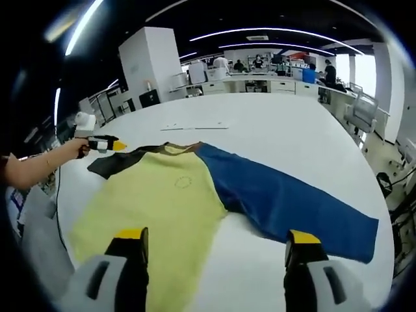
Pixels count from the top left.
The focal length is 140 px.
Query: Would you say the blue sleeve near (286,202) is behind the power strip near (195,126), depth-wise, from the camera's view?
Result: no
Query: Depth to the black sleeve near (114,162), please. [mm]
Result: 385
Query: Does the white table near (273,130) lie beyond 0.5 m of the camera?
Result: no
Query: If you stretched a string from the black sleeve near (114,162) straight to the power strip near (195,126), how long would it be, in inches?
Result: 12.7
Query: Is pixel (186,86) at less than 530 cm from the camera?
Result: yes
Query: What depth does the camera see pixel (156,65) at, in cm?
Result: 202.9
